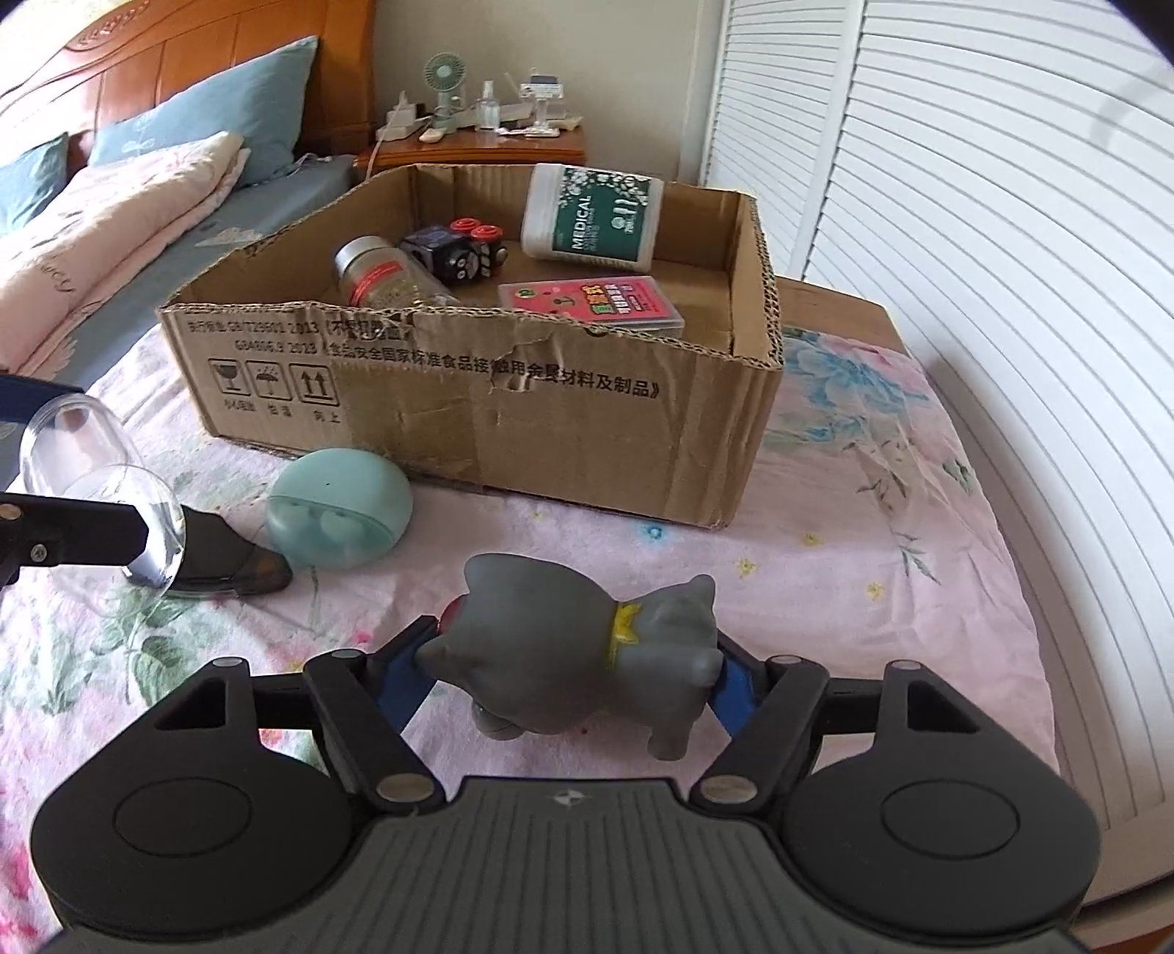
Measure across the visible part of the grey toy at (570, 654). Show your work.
Physical size ≈ 6.3 cm
Endpoints: (430, 640), (720, 671)
Apparent size = √((720 - 430)² + (671 - 640)²) = 292 px
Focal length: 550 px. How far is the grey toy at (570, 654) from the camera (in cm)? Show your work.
Distance from the camera = focal length · physical size / apparent size = 550 · 6.3 / 292 = 11.9 cm
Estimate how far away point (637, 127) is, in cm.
118.8
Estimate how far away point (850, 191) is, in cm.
52.5
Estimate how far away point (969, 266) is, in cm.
34.7
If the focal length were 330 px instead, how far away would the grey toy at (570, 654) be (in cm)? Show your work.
Distance from the camera = focal length · physical size / apparent size = 330 · 6.3 / 292 = 7.1 cm
